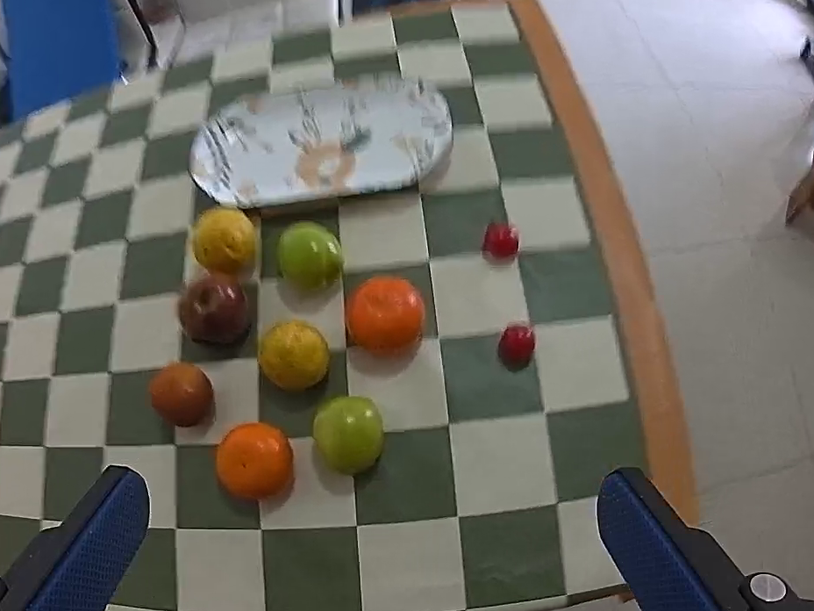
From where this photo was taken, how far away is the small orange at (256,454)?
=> ~39.0 cm
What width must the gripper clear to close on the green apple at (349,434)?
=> ~5.2 cm
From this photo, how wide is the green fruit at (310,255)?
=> ~5.5 cm
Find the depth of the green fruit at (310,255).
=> ~44.8 cm
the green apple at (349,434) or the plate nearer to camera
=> the green apple
